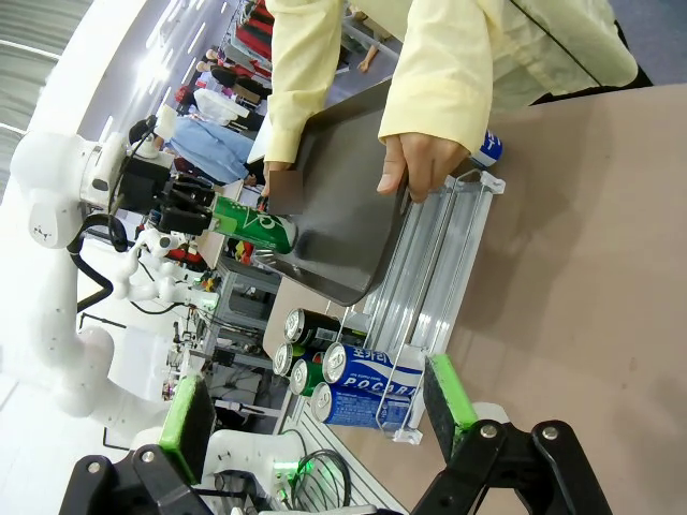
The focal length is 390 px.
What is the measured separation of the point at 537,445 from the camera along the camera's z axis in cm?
8.9

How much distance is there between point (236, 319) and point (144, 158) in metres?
2.27

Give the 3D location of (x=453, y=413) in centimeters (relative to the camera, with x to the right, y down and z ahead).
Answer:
(3.3, 4.4, 10.7)

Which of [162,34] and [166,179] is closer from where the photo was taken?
[166,179]

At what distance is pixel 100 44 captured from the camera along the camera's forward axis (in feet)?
9.76

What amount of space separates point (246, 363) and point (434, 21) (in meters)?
2.60

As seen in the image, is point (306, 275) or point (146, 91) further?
point (146, 91)

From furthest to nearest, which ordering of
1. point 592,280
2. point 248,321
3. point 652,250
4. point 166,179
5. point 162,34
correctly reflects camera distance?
point 162,34 > point 248,321 > point 166,179 > point 592,280 > point 652,250

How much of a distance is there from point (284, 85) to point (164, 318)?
115.25 inches

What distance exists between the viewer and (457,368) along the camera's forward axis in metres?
0.48

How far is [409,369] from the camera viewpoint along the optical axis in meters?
0.52

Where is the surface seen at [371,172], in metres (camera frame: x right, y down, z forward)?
(0.035, -0.115, 0.472)

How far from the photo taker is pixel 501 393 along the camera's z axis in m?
0.41

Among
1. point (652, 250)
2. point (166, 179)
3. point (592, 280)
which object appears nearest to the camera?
point (652, 250)

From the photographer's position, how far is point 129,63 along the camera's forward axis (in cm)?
331.6

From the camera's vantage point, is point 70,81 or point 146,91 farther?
point 146,91

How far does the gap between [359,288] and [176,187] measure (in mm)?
293

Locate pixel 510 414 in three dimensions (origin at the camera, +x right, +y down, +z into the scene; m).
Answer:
(0.190, 0.170, 0.392)

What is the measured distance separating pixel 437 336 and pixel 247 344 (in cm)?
279.4

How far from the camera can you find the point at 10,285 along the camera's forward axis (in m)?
2.71

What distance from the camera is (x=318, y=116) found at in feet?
2.16

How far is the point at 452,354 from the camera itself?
1.640ft

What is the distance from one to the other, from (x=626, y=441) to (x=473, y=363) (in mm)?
225
